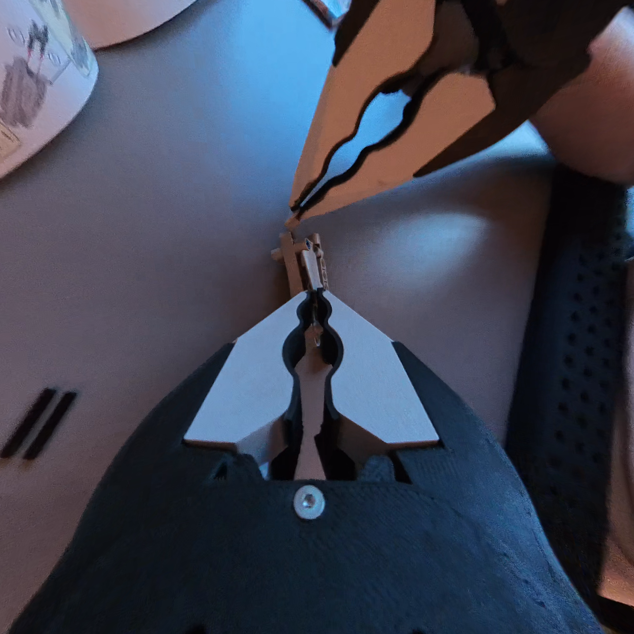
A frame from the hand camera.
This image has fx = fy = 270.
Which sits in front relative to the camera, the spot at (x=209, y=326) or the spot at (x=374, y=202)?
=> The spot at (x=209, y=326) is closer to the camera.
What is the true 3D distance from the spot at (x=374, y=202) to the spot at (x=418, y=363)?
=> Close to 16.7 centimetres.
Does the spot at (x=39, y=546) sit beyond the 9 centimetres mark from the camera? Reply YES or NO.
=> YES
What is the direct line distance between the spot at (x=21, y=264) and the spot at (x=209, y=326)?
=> Looks like 9.3 centimetres.
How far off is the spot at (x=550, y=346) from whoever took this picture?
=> The depth is 23.0 centimetres.
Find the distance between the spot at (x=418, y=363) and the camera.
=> The spot at (x=418, y=363) sits about 8.7 centimetres away.
